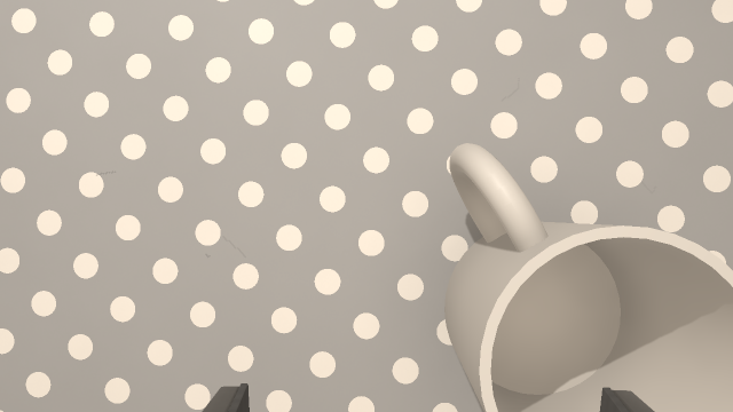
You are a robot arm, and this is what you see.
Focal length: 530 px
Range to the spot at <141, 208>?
9.2 inches
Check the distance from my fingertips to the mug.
5.7 inches
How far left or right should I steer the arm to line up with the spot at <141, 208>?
left by 4.4 inches
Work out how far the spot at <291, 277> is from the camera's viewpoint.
9.1 inches
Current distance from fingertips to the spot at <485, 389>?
1.7 inches
